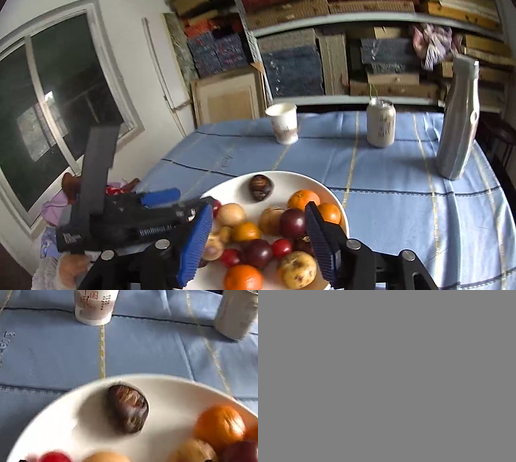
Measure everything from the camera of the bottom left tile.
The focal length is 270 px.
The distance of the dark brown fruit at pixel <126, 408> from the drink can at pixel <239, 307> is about 26.4 cm.
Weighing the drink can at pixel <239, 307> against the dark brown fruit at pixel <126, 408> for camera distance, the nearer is the dark brown fruit.
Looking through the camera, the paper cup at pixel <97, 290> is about 32.7 cm away.
